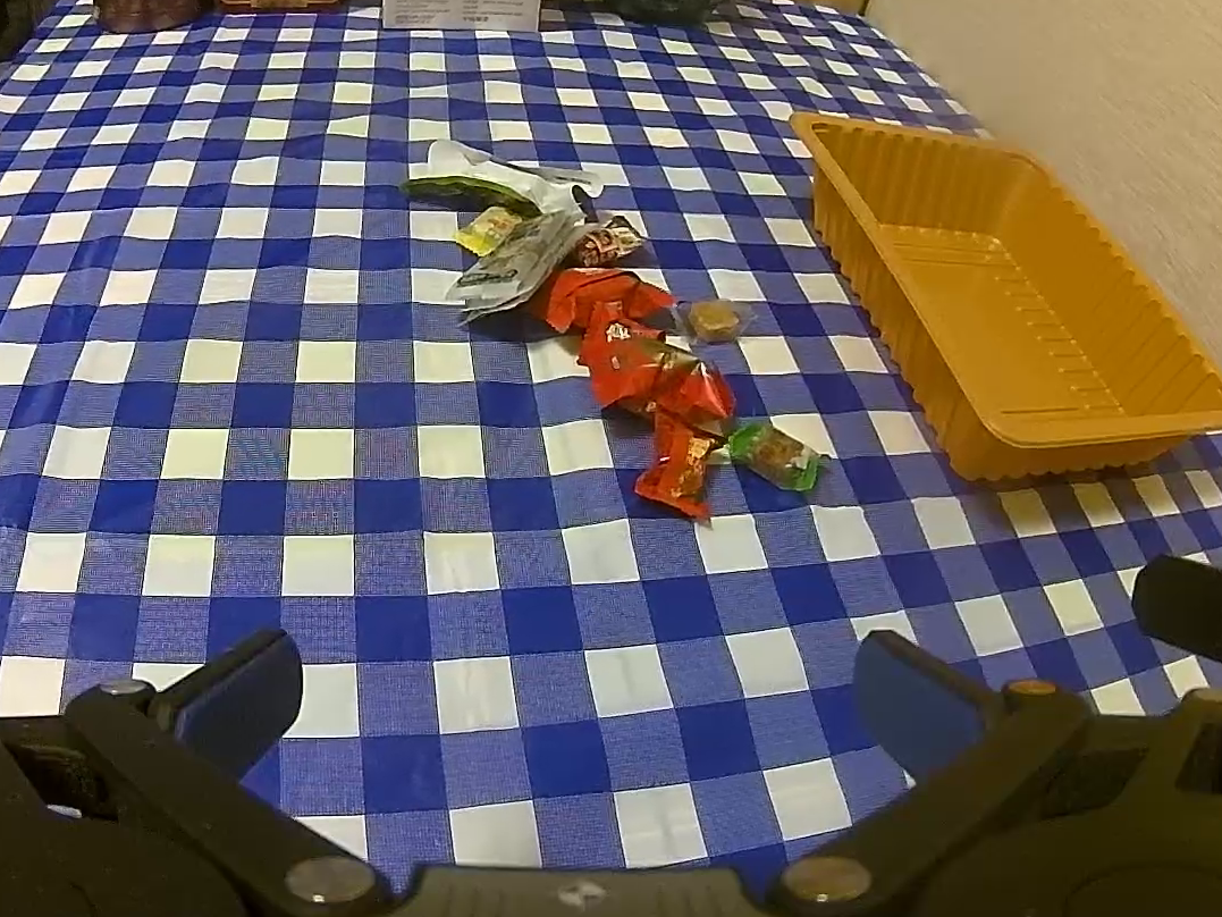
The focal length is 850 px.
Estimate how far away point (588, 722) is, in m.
0.284
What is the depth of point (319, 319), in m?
0.401
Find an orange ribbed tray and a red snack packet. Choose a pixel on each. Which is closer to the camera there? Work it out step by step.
Orange ribbed tray: pixel (1039, 355), depth: about 46.9 cm
Red snack packet: pixel (673, 478), depth: about 35.0 cm
Depths: 35.0 < 46.9
Closer: red snack packet
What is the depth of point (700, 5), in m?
0.704
